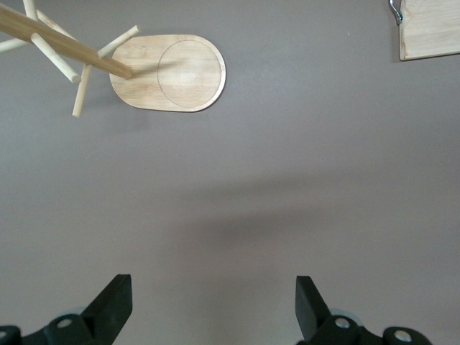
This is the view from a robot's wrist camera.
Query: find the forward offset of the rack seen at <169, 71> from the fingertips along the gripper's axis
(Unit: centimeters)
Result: About 37.0 cm.
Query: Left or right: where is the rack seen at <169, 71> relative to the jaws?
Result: Left.
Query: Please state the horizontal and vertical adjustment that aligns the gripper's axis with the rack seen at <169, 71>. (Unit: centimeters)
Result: Left 10.5 cm, up 22.3 cm.
